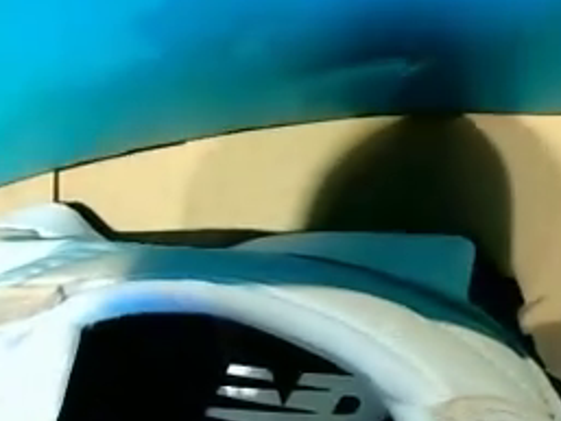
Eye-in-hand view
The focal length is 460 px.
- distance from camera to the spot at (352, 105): 139 millimeters
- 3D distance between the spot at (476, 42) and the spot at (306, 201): 81 millimeters
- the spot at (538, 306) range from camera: 135 millimeters
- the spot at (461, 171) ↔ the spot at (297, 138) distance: 57 millimeters
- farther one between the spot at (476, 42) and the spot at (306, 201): the spot at (306, 201)
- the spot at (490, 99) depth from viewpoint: 129 millimeters
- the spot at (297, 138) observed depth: 158 millimeters
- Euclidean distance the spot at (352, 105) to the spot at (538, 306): 92 millimeters
